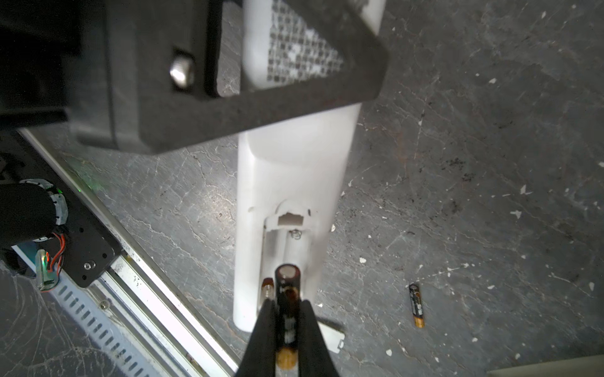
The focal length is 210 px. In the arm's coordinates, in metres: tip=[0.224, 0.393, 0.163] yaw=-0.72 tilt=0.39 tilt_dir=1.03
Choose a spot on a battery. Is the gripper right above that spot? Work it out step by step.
Battery: at (287, 286)
Going straight down, the gripper lands at: (296, 223)
Gap right in the picture ~ 0.002 m
Gap up in the picture ~ 0.016 m (measured in the arm's xy plane; from this camera angle, the point appears below the landing spot)
Picture right, in the arm's axes = (cos(yaw), sin(yaw)) = (cos(-0.72), sin(-0.72)) = (0.752, -0.659)
Picture up, in the arm's axes = (-sin(yaw), cos(yaw)) = (0.659, 0.752)
Move = gap right * picture right + gap up * picture up = 0.002 * (0.752, -0.659) + 0.016 * (0.659, 0.752) = (0.012, 0.011) m
Target = tip + move = (0.224, 0.393) + (0.012, 0.011) = (0.236, 0.404) m
Distance to move = sqrt(0.012**2 + 0.011**2) = 0.016 m
Lined up (within 0.02 m)? 0.016 < 0.02, so yes
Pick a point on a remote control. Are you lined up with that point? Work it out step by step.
Remote control: at (287, 183)
Going straight down, the gripper lands at: (296, 223)
Gap right in the picture ~ 0.001 m
Gap up in the picture ~ 0.053 m
Picture right, in the arm's axes = (cos(yaw), sin(yaw)) = (cos(-0.72), sin(-0.72)) = (0.752, -0.659)
Picture up, in the arm's axes = (-sin(yaw), cos(yaw)) = (0.659, 0.752)
Move = gap right * picture right + gap up * picture up = 0.001 * (0.752, -0.659) + 0.053 * (0.659, 0.752) = (0.036, 0.039) m
Target = tip + move = (0.224, 0.393) + (0.036, 0.039) = (0.260, 0.432) m
Distance to move = sqrt(0.036**2 + 0.039**2) = 0.053 m
Lined up (within 0.02 m)? 0.053 >= 0.02, so no
